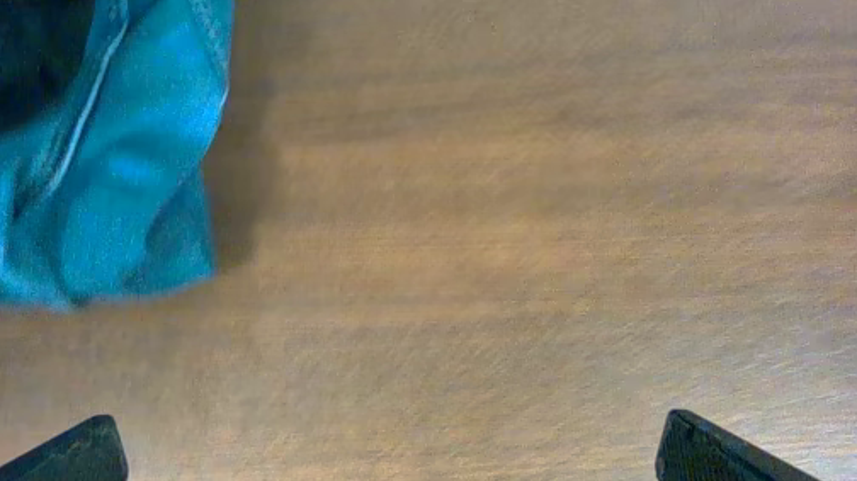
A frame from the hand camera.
Input: Is the garment at (56, 220) still farther away than 6 cm along the line the tool tip is pointing? Answer yes or no.
Output: Yes.
Input: How far to the left or right of where the gripper is pointing is the garment at (56, 220)? Tell me briefly.
Output: 13.9 cm to the left to line up with the garment at (56, 220).
